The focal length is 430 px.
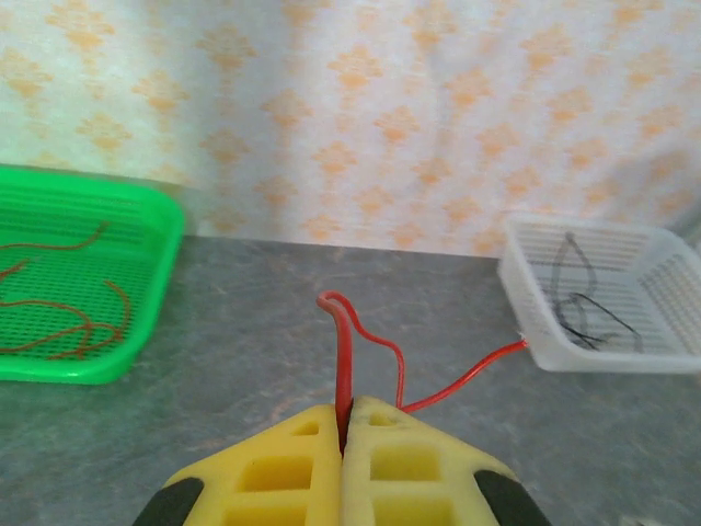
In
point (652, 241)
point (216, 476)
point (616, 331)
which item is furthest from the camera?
point (652, 241)

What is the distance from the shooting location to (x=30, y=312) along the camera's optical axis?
0.510m

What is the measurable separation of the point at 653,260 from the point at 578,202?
205mm

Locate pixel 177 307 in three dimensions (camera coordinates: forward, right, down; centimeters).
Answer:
(56.4, -22.0, 5.7)

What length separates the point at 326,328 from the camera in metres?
0.591

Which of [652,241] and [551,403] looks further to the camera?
[652,241]

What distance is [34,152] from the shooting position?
20.79 inches

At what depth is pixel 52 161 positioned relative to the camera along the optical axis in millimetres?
540

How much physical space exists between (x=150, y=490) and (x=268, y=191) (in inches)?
15.17

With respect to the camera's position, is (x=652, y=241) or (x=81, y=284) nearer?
(x=81, y=284)

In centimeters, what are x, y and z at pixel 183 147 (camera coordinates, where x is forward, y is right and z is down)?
(54.3, -20.5, -14.8)

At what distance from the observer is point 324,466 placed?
0.215 feet

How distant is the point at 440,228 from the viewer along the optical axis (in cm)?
69.9

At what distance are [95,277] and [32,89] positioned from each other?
230mm

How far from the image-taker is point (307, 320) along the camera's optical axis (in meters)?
0.593

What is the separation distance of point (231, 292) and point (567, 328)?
1.679 feet

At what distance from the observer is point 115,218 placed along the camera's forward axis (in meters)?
0.569

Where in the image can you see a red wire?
(346, 362)
